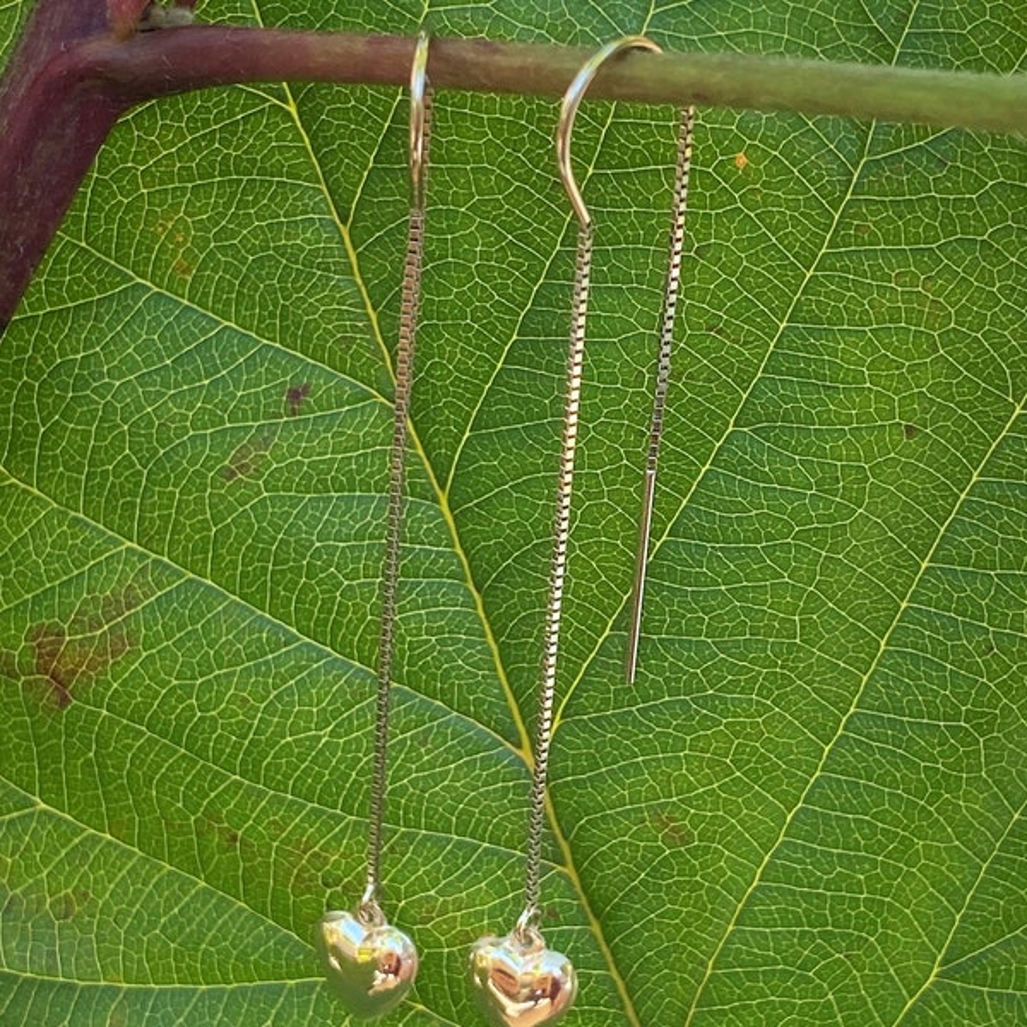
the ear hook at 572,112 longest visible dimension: 0.5 inches.
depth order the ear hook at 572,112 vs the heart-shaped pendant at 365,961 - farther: The heart-shaped pendant.
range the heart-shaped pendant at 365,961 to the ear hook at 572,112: 2.6 inches.
